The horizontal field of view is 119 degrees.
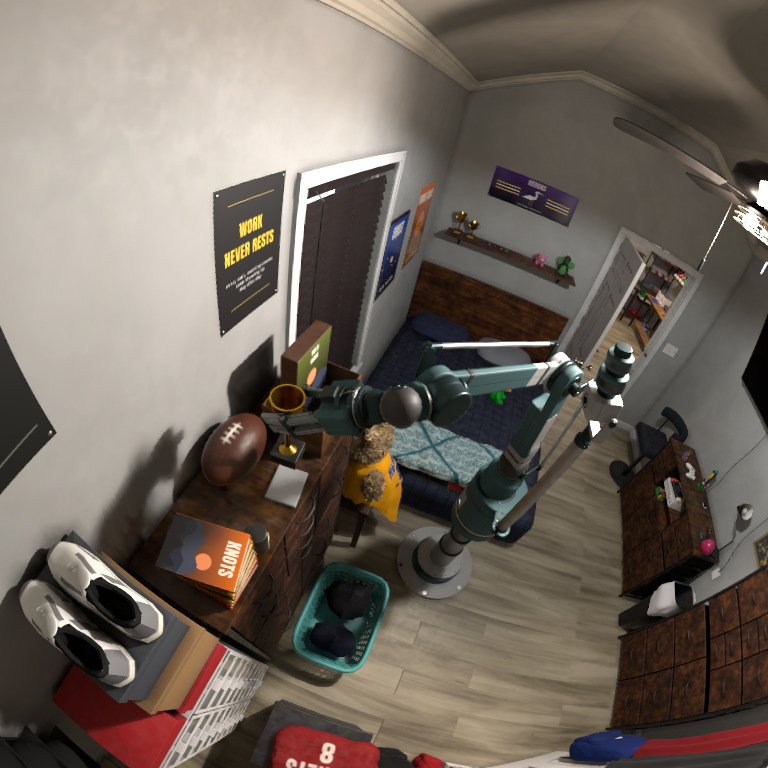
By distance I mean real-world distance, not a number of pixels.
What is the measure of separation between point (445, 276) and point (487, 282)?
0.43 m

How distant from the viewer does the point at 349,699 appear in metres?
1.64

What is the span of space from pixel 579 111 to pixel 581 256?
4.464 feet

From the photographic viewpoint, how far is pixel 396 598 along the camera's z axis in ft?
7.17

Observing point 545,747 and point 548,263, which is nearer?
point 545,747

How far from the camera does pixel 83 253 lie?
434mm

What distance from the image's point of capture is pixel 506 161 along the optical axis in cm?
273.8

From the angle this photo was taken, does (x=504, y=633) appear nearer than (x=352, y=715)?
No

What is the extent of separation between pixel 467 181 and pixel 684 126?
212.6 centimetres

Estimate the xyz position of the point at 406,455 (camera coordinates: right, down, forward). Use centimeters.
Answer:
(14.7, 46.8, 239.6)

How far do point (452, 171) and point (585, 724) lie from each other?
15.231 ft

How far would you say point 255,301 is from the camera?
1.04 m

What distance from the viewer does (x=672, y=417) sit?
113.29 inches

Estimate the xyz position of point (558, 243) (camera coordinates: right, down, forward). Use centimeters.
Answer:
(162.3, -130.7, 302.0)

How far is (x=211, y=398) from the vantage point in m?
1.01

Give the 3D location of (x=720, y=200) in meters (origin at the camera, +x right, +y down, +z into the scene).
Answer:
(3.035, -1.655, 2.061)

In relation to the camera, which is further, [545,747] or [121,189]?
[545,747]

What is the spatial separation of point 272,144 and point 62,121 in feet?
1.87

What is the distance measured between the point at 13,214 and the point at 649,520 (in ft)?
12.35

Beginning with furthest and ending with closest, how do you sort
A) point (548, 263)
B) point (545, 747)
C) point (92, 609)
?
point (548, 263) > point (545, 747) > point (92, 609)

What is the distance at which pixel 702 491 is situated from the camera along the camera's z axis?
2161 millimetres

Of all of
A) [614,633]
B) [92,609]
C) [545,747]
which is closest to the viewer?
[92,609]

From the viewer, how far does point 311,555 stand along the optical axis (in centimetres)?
168.6
